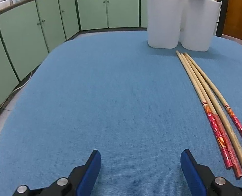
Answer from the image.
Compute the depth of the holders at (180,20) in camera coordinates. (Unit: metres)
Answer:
Around 0.249 metres.
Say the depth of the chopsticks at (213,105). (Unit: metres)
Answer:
Approximately 0.160 metres.
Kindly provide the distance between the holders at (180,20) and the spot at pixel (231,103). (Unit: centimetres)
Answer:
Close to 18.7 centimetres.
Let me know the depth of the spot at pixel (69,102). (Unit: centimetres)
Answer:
Depth: 19.0 centimetres.
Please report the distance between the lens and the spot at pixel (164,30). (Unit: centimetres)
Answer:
Estimated at 25.9 centimetres.
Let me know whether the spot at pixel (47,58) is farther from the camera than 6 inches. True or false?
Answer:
True.
